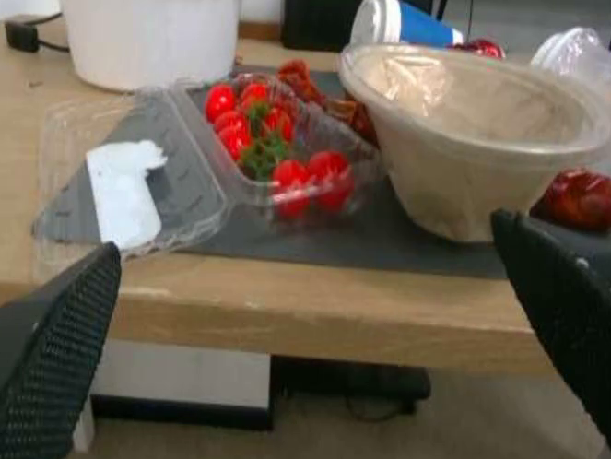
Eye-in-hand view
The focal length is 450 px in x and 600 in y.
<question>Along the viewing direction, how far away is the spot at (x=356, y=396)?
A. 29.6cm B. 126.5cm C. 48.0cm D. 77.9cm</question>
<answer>B.</answer>
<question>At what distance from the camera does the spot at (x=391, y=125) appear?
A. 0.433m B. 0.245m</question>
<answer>B.</answer>
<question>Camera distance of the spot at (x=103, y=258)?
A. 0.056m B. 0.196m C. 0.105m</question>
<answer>C.</answer>
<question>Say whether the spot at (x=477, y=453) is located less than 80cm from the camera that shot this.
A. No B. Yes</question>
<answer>A.</answer>
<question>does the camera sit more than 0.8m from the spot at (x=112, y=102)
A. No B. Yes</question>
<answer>A.</answer>
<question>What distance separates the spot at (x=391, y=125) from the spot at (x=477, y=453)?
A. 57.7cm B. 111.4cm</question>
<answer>B.</answer>
